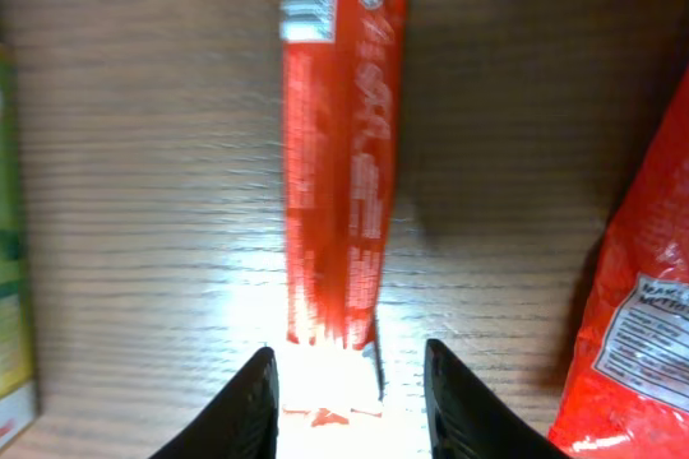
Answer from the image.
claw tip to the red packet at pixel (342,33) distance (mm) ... 82
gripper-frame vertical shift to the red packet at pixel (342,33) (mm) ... 72 up
